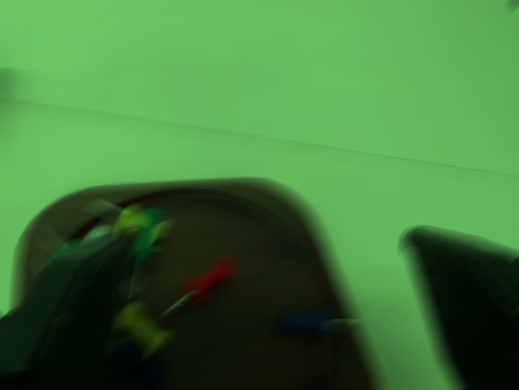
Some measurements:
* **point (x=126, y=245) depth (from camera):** 4 inches
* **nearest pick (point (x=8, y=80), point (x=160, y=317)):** Point (x=160, y=317)
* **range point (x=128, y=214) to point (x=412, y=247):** 3 inches
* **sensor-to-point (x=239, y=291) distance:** 5 inches
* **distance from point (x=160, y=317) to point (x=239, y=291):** 1 inch
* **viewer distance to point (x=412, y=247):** 4 inches
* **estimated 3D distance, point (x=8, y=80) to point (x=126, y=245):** 5 inches
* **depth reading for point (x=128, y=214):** 5 inches
